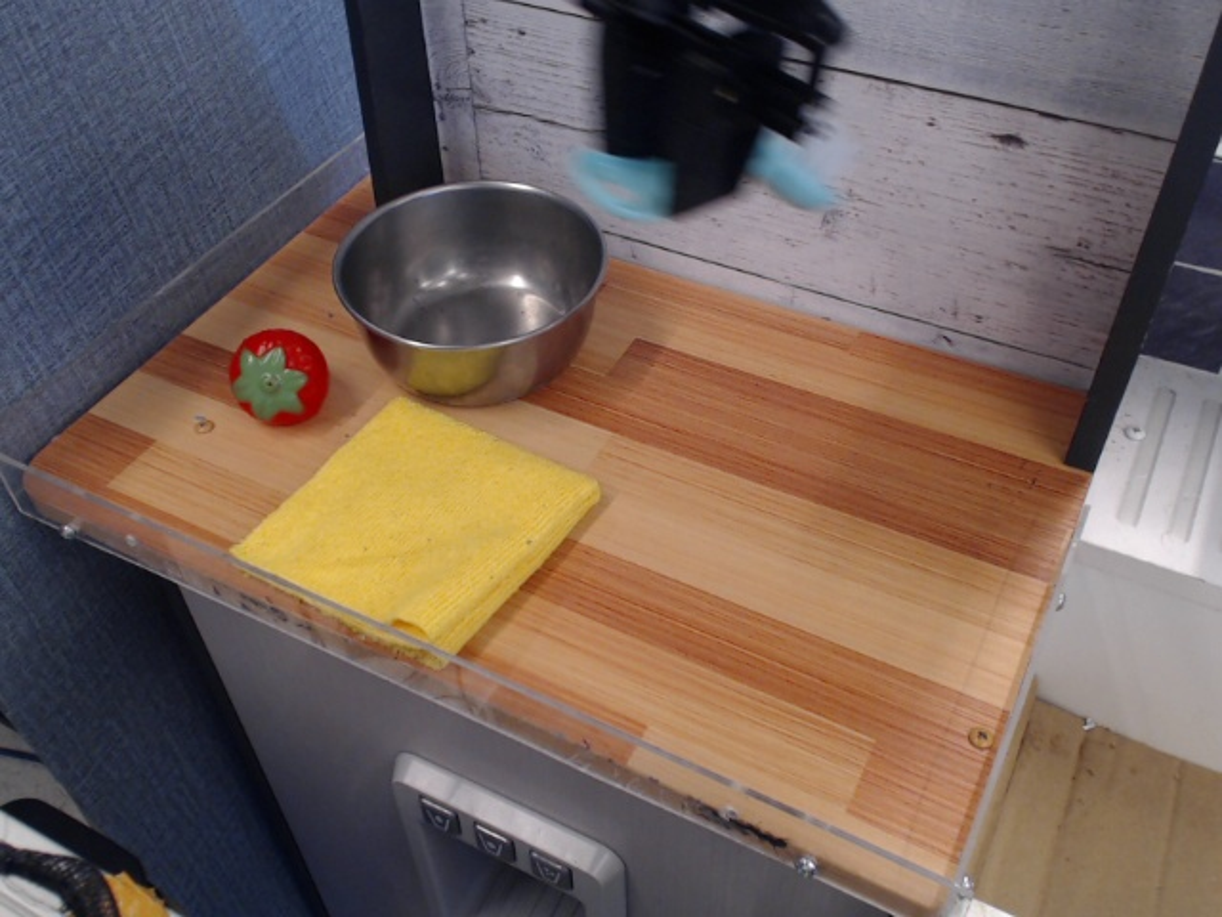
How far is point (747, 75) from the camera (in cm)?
30.3
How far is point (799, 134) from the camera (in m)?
0.298
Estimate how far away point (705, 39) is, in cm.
31.6
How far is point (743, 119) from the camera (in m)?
0.317
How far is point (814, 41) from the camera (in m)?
0.280
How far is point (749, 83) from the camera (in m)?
0.304
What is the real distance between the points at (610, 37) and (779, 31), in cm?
6.2
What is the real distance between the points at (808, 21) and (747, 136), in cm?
5.2
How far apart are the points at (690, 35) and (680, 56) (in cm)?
1.3
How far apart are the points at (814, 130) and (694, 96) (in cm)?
3.4
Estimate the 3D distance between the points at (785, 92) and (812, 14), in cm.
2.0
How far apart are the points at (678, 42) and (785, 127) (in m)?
0.044
